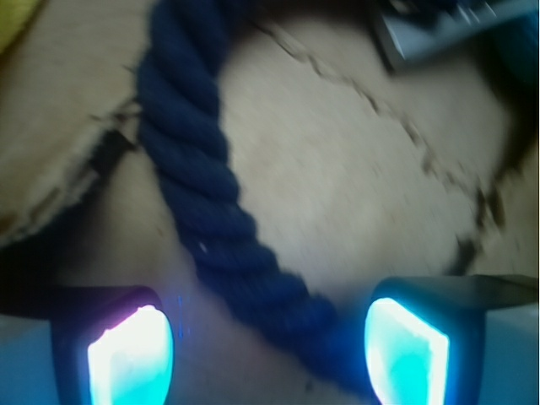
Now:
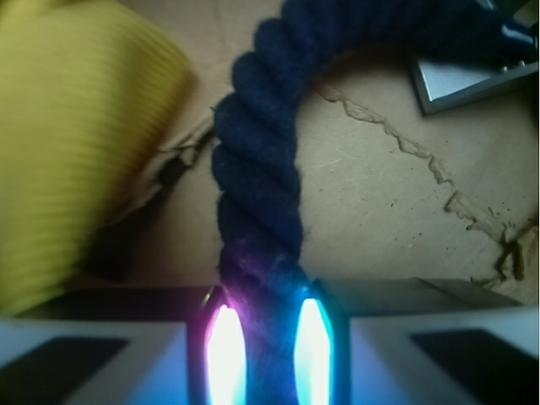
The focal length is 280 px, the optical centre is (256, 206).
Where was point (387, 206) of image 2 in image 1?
[370, 172]
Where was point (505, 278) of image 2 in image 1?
[485, 229]
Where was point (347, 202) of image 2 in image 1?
[329, 172]
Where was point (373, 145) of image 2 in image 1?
[347, 107]
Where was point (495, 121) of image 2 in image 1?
[452, 80]
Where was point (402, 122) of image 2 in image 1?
[372, 82]
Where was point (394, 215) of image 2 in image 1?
[378, 181]
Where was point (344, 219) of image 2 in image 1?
[330, 193]
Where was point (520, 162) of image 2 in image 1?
[478, 117]
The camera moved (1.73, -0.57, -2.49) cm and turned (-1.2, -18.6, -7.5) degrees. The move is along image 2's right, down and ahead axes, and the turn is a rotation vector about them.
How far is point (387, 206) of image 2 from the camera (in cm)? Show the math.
Same point in image 1: (370, 172)
Lens distortion: small
Corrected for the turn = (370, 172) rotated by (1.2, 18.6, 7.5) degrees = (503, 183)
Parallax in x = 503 - 387 = 116 px
Pixels from centre = 503 - 256 = 247 px
Depth = (focal length · move right - pixels from centre · move ahead) / parallax = (280 · 1.73 - 247 · (-2.49)) / 116 = (484.4 - (-615.03)) / 116 = 1099.43 / 116 = 9.5 cm
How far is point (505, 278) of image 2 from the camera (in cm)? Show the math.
Same point in image 1: (485, 229)
Lens distortion: too large to triangulate
Estimated depth ≈ 8.5 cm
